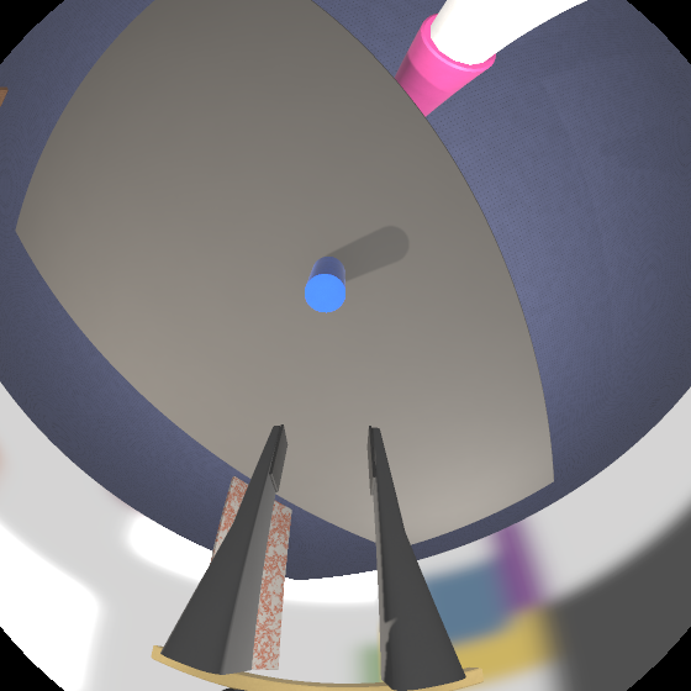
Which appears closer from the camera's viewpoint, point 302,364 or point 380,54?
point 302,364

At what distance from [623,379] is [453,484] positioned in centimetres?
248.3

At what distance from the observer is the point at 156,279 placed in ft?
1.002

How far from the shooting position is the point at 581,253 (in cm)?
108.2

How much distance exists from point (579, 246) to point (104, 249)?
1847 millimetres

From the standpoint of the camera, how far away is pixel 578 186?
35.35 inches

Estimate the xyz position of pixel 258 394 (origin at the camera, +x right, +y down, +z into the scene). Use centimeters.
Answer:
(-13.3, 7.4, 40.4)

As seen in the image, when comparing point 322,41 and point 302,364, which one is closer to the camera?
point 322,41

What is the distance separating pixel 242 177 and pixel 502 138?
1.227 metres

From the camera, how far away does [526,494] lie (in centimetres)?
64.6

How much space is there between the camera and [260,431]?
0.448 m

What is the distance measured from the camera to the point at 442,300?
13.03 inches

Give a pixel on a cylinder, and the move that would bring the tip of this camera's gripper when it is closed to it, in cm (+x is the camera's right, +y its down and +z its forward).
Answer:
(326, 285), offset (-0.8, -10.0, 10.9)

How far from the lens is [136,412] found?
5.371 feet

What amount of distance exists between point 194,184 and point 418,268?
284 mm

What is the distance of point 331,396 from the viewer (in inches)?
16.03

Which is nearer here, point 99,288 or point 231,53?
point 231,53

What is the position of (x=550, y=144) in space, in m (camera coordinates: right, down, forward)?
(0.979, -0.956, 0.811)
